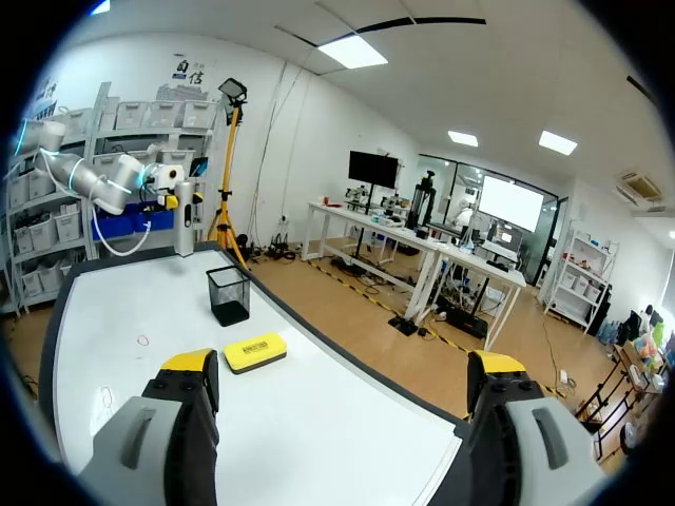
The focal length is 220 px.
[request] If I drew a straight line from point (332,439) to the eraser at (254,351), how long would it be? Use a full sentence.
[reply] A string stretched from point (332,439) to the eraser at (254,351) would measure 189 mm.
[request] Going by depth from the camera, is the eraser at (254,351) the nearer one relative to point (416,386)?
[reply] yes
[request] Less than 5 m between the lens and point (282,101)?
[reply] yes
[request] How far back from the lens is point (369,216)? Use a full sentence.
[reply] Along the camera's viewing axis, point (369,216) is 2385 mm out.
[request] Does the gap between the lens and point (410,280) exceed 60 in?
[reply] yes
